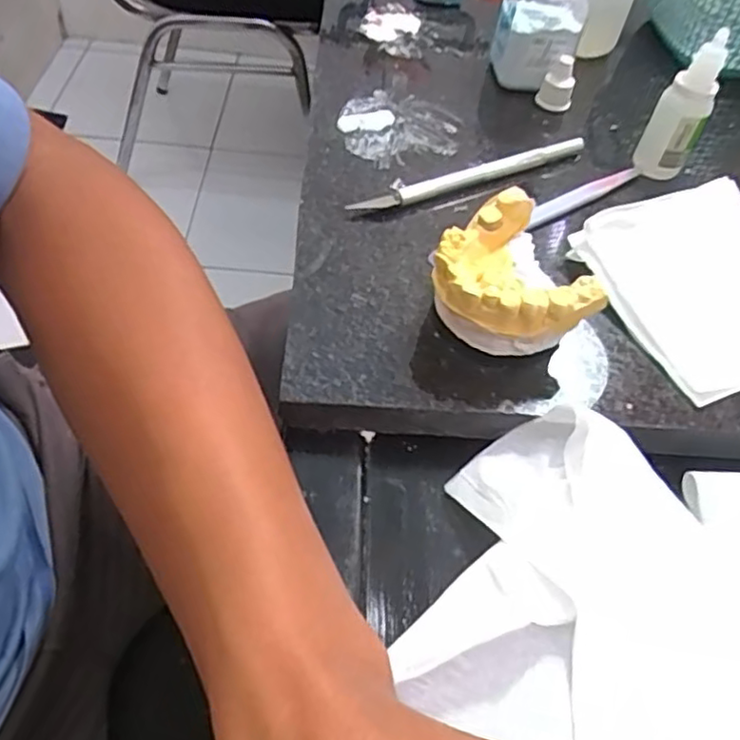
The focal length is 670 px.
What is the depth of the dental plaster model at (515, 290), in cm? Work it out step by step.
Opposite edges: (455, 226), (549, 349)
Physical size across the view ≈ 6.2 cm
Size in the image = √((549 - 455)² + (349 - 226)²) = 155 px
Depth = focal length · physical size / size in the image = 670 · 6.2 / 155 = 26.8 cm
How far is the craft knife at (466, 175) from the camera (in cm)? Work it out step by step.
Opposite edges: (347, 211), (583, 143)
Physical size across the view ≈ 12.4 cm
Size in the image = √((583 - 347)² + (211 - 143)²) = 246 px
Depth = focal length · physical size / size in the image = 670 · 12.4 / 246 = 33.8 cm
